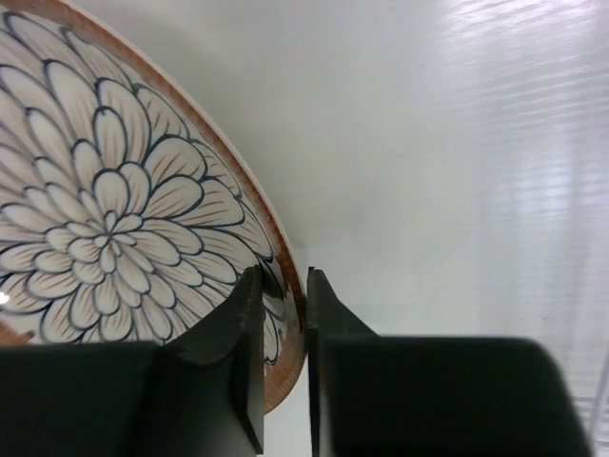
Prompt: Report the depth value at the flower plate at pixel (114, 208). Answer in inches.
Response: 6.1 inches

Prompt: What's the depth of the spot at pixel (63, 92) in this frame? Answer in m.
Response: 0.134 metres

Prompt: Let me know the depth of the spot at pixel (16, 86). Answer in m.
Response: 0.134 metres

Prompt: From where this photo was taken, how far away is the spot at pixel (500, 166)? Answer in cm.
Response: 12.8 centimetres

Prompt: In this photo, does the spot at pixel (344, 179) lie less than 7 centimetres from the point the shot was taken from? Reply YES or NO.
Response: NO

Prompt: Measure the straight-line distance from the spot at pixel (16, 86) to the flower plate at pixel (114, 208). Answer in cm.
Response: 5.4 centimetres

